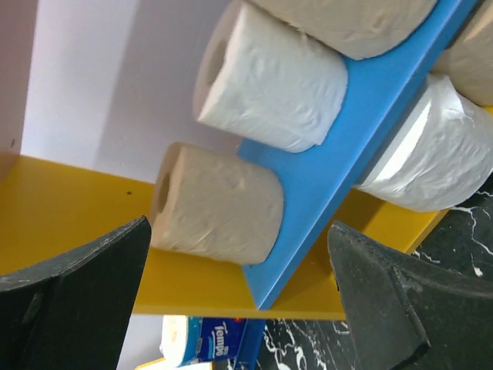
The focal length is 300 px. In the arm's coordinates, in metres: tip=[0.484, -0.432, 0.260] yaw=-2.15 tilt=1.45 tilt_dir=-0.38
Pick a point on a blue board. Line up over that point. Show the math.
Blue board: pixel (317, 176)
Going straight down, the gripper lands at: (482, 275)
Gap right in the image ~ -0.039 m
Gap up in the image ~ 0.074 m
Image right, in the arm's axes = (cos(yaw), sin(yaw)) = (cos(-2.15), sin(-2.15)) = (-0.547, -0.837)
Image up, in the arm's axes = (-sin(yaw), cos(yaw)) = (0.837, -0.547)
Move = gap right * image right + gap up * image up = -0.039 * (-0.547, -0.837) + 0.074 * (0.837, -0.547) = (0.083, -0.008) m
Goal = tip + move = (0.484, -0.432) + (0.083, -0.008) = (0.567, -0.440) m
Length of the move = sqrt(0.083**2 + (-0.008)**2) = 0.083 m
Lined up already (within 0.02 m)? 0.083 >= 0.02, so no
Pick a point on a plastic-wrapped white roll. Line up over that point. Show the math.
Plastic-wrapped white roll: pixel (216, 208)
Going straight down, the gripper lands at: (482, 275)
Gap right in the image ~ -0.094 m
Gap up in the image ~ 0.050 m
Image right, in the arm's axes = (cos(yaw), sin(yaw)) = (cos(-2.15), sin(-2.15)) = (-0.547, -0.837)
Image up, in the arm's axes = (-sin(yaw), cos(yaw)) = (0.837, -0.547)
Move = gap right * image right + gap up * image up = -0.094 * (-0.547, -0.837) + 0.050 * (0.837, -0.547) = (0.093, 0.051) m
Goal = tip + move = (0.484, -0.432) + (0.093, 0.051) = (0.577, -0.381) m
Length of the move = sqrt(0.093**2 + 0.051**2) = 0.106 m
Lined up already (within 0.02 m)? 0.106 >= 0.02, so no
